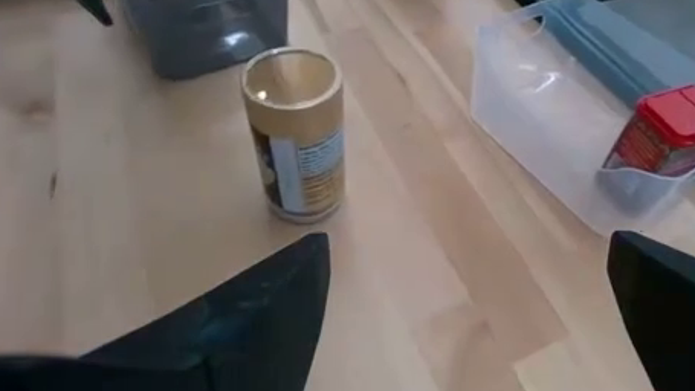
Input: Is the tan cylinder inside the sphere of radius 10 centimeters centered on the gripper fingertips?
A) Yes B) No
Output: B
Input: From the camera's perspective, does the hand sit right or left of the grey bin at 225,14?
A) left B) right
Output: B
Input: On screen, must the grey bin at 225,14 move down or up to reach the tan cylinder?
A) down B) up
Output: A
